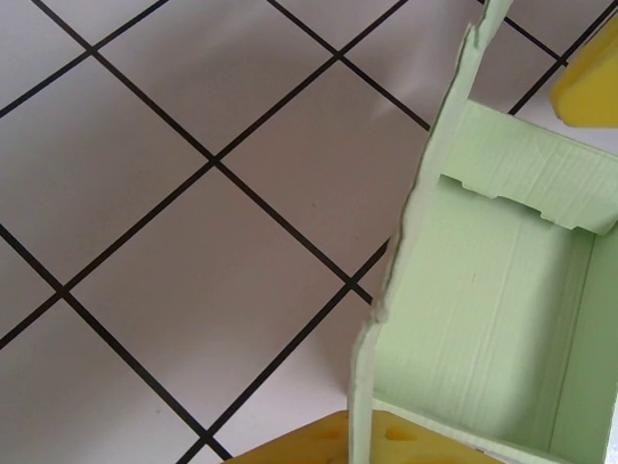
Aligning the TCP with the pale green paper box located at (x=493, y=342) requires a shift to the right.
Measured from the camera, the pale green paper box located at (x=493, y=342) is 22.9 cm away.
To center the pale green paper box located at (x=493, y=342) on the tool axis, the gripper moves 7.0 cm to the right and 6.2 cm down.
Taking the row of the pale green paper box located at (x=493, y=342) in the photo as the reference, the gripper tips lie below it.
